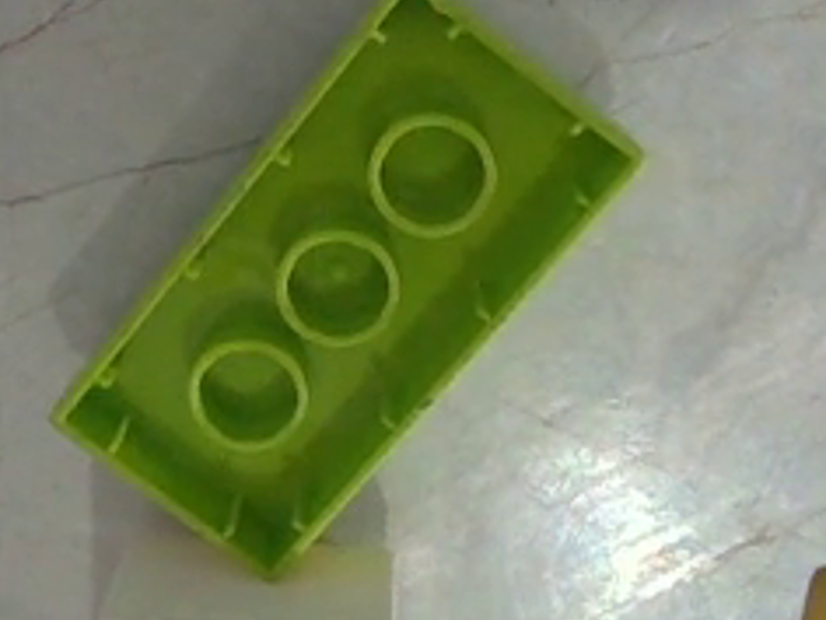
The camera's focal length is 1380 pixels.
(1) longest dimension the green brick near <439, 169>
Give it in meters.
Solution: About 0.062 m.
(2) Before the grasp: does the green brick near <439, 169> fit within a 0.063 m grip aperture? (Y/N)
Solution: Y.
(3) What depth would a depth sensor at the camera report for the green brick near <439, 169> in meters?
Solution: About 0.146 m.
